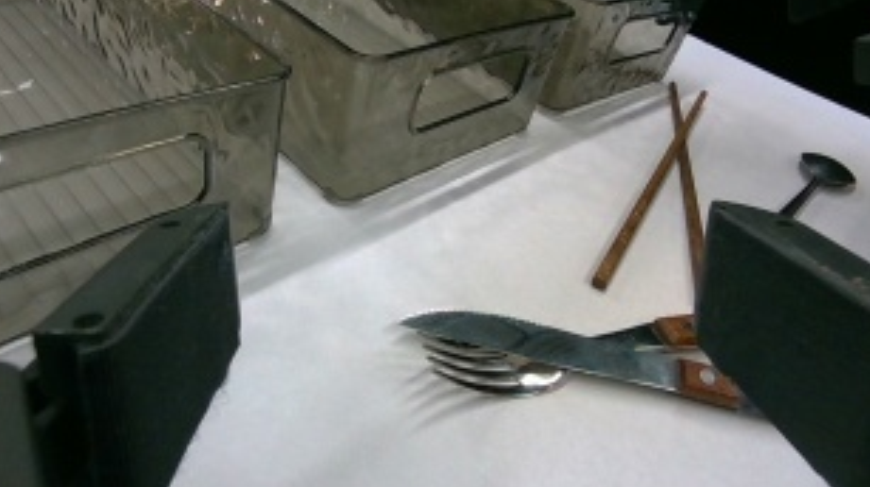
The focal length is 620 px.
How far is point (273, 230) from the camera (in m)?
0.261
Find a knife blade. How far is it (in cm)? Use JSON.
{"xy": [545, 344], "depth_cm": 23.2}
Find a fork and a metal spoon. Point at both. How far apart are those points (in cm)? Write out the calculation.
Fork: pixel (491, 372), depth ≈ 22.4 cm
Metal spoon: pixel (826, 171), depth ≈ 39.7 cm
Offset in the image plane ≈ 25.1 cm
Depth offset = 39.7 − 22.4 = 17.3 cm
Total distance = √(offset in the image plane² + depth offset²) = √(25.1² + 17.3²) = 30.5 cm
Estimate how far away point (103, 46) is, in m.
0.328
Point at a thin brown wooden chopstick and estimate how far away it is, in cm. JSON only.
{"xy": [607, 264], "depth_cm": 28.3}
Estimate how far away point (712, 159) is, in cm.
39.5
